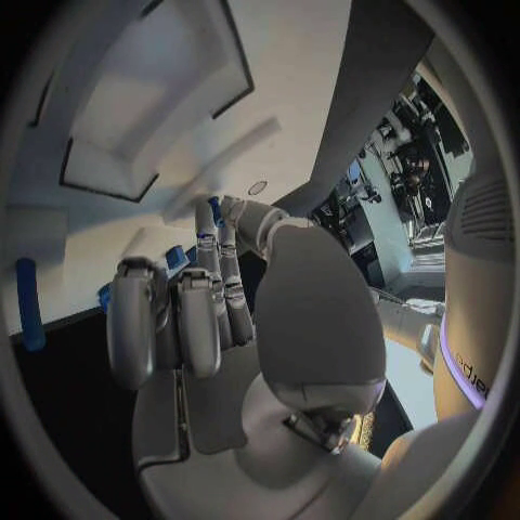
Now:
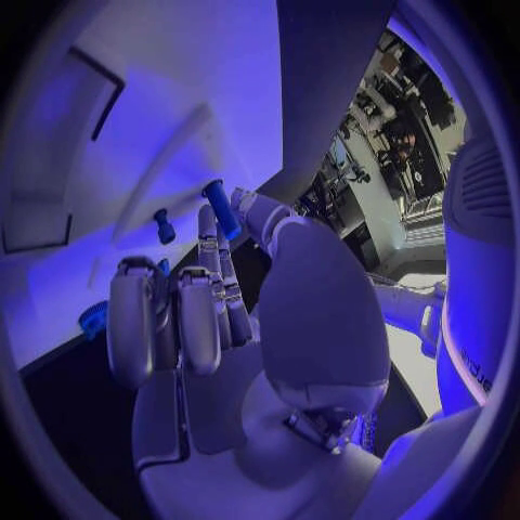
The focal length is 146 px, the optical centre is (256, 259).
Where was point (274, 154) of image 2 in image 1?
[307, 167]
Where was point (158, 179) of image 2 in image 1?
[224, 168]
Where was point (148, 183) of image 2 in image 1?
[216, 170]
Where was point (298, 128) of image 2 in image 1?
[329, 148]
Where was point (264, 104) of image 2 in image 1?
[312, 127]
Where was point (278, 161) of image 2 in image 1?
[307, 174]
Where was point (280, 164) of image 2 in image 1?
[308, 176]
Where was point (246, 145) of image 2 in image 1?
[290, 157]
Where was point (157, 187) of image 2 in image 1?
[220, 176]
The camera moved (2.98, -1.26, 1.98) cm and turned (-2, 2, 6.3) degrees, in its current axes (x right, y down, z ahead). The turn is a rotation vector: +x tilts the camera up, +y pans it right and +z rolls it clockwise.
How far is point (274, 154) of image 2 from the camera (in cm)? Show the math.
Match in image 1: (307, 167)
Lens distortion: too large to triangulate
Depth ~ 15.8 cm
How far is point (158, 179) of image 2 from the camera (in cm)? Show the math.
Match in image 1: (224, 168)
Lens distortion: too large to triangulate
Depth ~ 7.6 cm
